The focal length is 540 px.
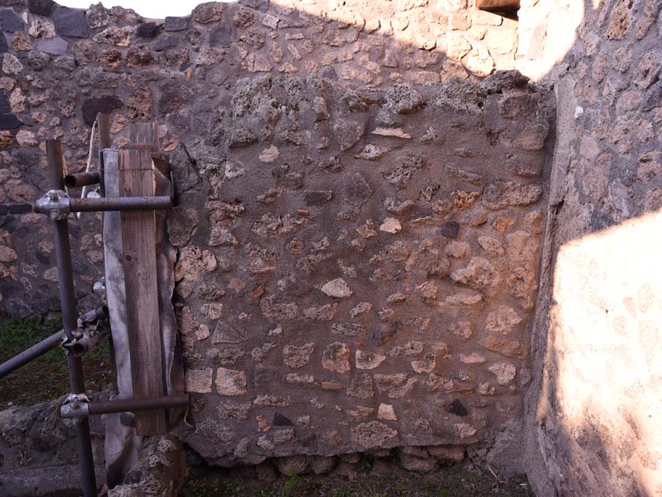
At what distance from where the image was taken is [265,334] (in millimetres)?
2756

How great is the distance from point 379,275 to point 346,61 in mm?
2536

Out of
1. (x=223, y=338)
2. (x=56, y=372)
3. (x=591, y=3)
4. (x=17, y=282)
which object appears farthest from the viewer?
(x=17, y=282)

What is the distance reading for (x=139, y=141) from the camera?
2.52m

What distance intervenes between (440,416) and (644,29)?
1.99 m

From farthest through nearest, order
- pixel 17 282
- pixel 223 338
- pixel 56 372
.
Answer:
1. pixel 17 282
2. pixel 56 372
3. pixel 223 338

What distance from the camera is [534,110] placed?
2.59 meters

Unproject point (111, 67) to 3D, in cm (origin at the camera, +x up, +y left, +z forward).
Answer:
(155, 188, 465)

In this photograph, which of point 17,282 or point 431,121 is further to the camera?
point 17,282

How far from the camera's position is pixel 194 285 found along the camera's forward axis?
8.83 feet

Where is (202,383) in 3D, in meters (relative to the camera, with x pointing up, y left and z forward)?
(-0.69, 0.66, 2.79)

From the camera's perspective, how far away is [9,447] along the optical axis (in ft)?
9.61

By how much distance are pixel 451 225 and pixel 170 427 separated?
1773 mm

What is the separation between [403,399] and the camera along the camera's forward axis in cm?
283

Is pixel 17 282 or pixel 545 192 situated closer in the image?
pixel 545 192

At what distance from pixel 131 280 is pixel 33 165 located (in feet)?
9.51

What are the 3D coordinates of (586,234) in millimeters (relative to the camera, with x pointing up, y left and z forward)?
(60, -1089, 2290)

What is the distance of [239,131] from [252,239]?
0.53 m

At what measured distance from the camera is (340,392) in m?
2.83

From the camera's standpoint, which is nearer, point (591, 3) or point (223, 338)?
point (591, 3)

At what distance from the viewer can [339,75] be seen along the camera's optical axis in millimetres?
4585

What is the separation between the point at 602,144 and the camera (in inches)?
85.5

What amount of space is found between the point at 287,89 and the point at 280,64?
2.11 metres
